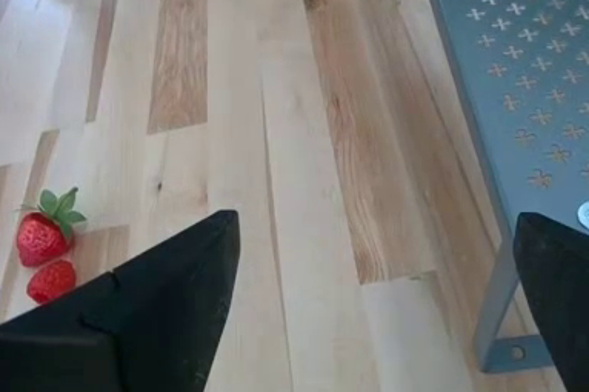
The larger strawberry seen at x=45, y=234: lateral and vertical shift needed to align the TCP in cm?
18.6 cm to the left, 10.0 cm down.

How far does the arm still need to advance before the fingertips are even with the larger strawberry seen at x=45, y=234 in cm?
16.9 cm.

